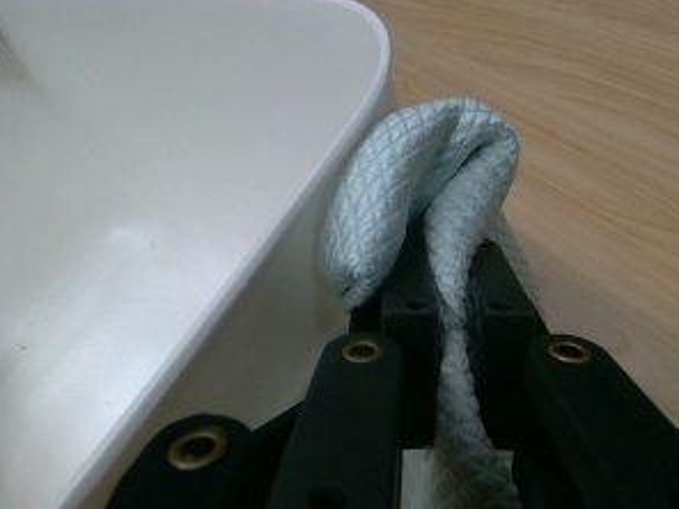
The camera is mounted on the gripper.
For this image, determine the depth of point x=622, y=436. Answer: 5.1 centimetres.
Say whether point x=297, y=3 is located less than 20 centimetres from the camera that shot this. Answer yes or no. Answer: Yes.
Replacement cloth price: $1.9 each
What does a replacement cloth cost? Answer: $1.9 each
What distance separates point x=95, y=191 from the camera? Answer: 29.3 centimetres.
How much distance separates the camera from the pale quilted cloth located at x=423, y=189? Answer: 9.9 centimetres.
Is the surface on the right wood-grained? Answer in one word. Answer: Yes
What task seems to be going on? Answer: The gripper seems to be handling a cloth beside a white container, perhaps to wipe it or move the cloth.
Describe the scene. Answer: A black gripper holds a folded, pale blue-green cloth with a diamond-patterned texture. To its left is a large, smooth white container with a raised rim. Both are over a light wood-grain surface.
